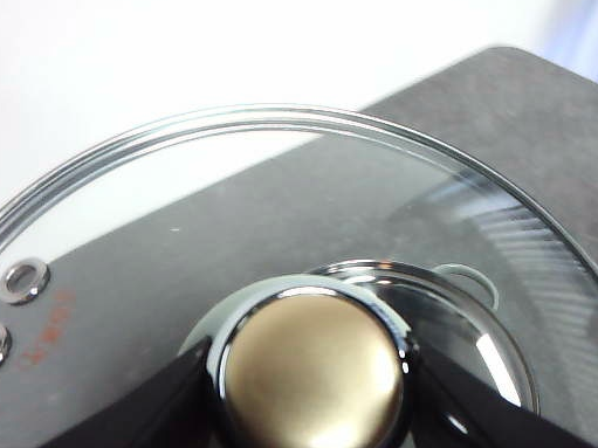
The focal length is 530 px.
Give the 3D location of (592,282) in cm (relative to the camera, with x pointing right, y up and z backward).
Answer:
(12.9, -2.6, -23.1)

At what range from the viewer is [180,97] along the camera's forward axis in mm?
702

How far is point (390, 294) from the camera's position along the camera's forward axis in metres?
0.47

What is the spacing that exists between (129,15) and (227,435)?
0.60m

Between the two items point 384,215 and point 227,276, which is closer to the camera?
point 227,276

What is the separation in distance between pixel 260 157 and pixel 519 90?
0.48 m

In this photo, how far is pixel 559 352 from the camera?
569 millimetres

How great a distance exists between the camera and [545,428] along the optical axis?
0.274ft

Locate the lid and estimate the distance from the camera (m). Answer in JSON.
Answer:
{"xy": [277, 232], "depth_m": 0.720}

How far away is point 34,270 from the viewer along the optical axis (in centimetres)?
69.7

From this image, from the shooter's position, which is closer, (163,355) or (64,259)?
(163,355)

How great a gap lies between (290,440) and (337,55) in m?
0.80

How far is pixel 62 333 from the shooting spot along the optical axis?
62.4 centimetres

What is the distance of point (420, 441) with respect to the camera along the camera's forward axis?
0.352 feet

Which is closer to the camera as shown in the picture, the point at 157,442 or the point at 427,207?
the point at 157,442

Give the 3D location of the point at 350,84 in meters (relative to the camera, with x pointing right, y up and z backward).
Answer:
(0.086, 0.232, -0.892)

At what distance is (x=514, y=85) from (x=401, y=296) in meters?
0.64

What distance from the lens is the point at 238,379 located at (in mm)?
101
